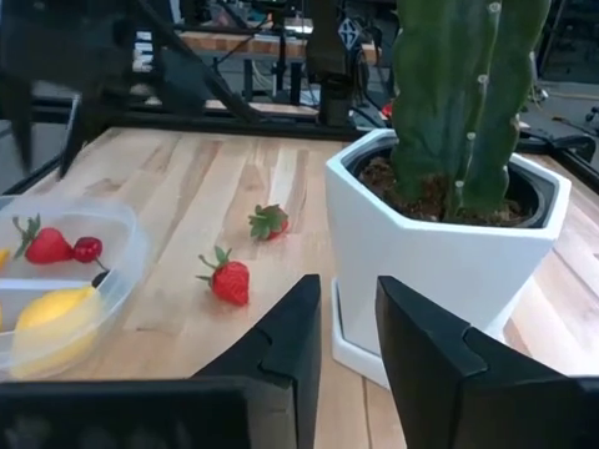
**With fake shallow focus locked on the nearest part of the scene, which of the spiky green plant or the strawberry at (228,281) would look softer?**
the strawberry

**If a curtain were drawn across the photo starting from the right edge, would the spiky green plant be hidden before the centre is?**
yes

**Trimming the picture from its right side, which would disappear sooner: the spiky green plant or the strawberry at (228,281)?**
the spiky green plant

**Suppose the strawberry at (228,281) were placed in the spiky green plant's spot. Would it appear smaller in the camera image than it does now?**
no

**From the wrist camera's view, which side of the strawberry at (228,281) faces toward the gripper: left or right?**
right

